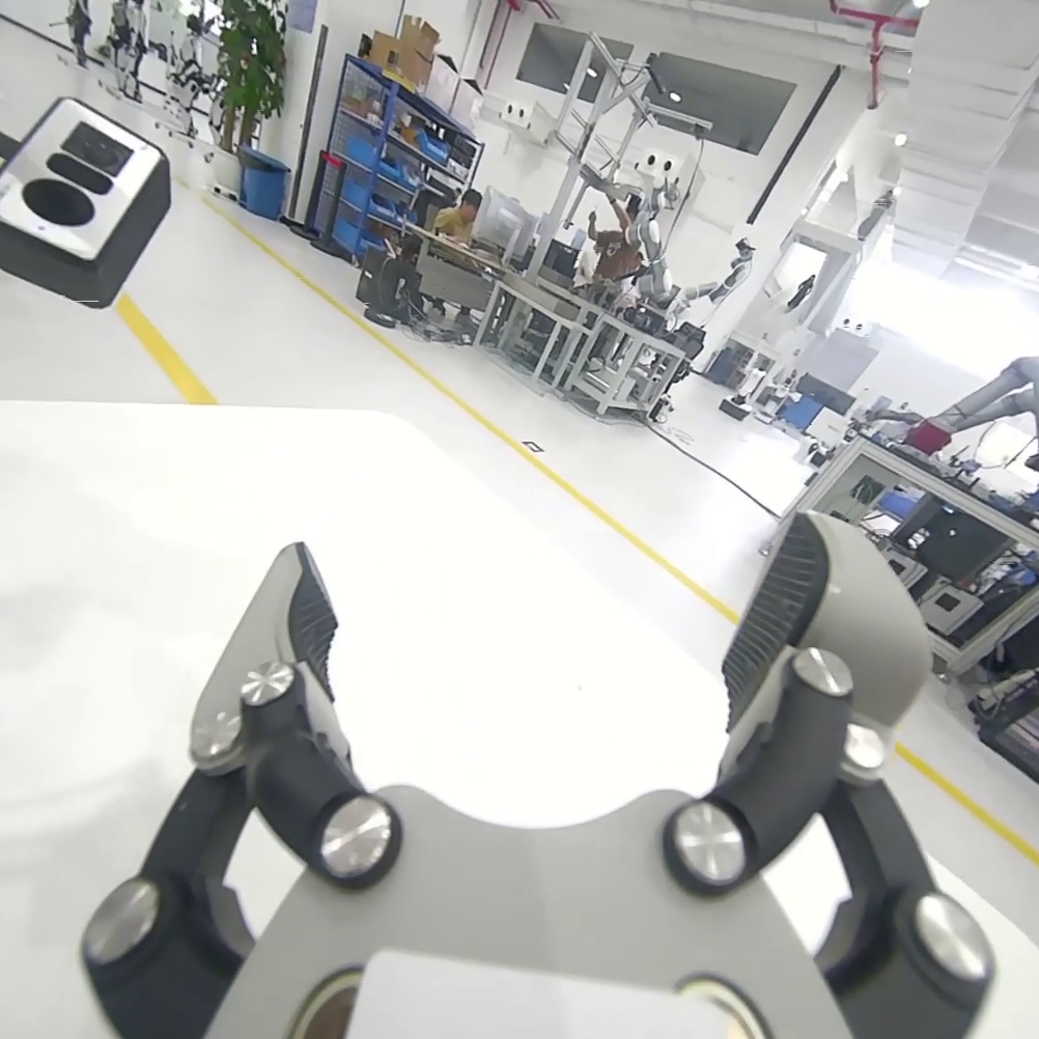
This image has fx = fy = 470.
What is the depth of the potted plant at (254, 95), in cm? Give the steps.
Real span ≈ 60.7 cm
Endpoints: (217, 93), (283, 97)
Apparent span = sqrt((283 - 217)^2 + (97 - 93)^2) = 66 px
Distance = focal length * real span / apparent span = 470 * 60.7 / 66 = 432.3 cm
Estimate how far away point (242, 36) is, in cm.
397.3
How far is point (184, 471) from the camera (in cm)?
45.0
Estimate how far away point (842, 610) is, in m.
0.077
